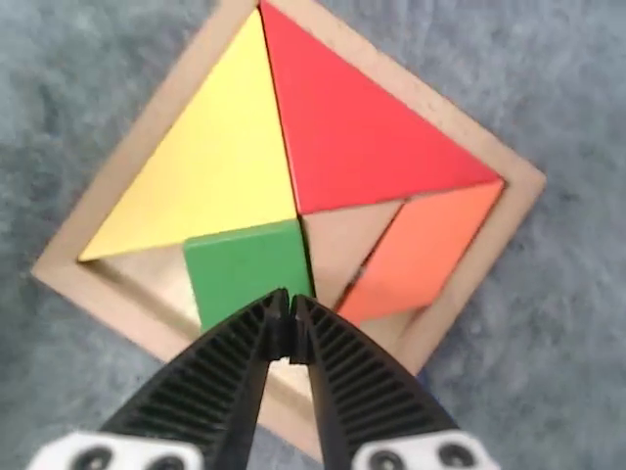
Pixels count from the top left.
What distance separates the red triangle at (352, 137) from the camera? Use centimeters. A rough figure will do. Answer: It's roughly 15 cm from the lens.
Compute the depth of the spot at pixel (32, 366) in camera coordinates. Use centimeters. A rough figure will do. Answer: The camera is 15 cm from the spot at pixel (32, 366).
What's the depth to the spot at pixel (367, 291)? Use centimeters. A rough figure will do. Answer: About 15 cm.
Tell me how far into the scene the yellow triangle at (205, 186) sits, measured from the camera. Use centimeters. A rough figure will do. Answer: Around 14 cm.
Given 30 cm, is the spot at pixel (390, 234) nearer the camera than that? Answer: Yes.
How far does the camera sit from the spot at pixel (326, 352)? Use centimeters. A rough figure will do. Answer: It's about 10 cm away.
